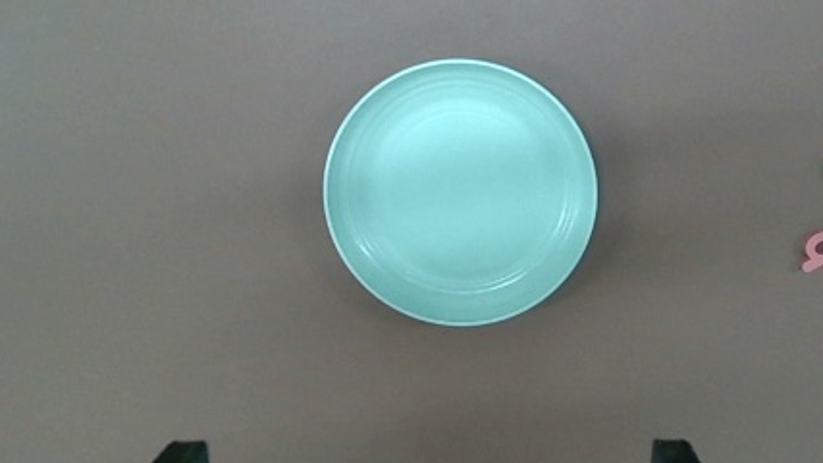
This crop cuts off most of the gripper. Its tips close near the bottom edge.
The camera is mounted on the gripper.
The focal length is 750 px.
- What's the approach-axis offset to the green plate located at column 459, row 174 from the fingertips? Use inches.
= 15.7
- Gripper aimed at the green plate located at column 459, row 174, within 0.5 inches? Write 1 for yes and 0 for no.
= 0
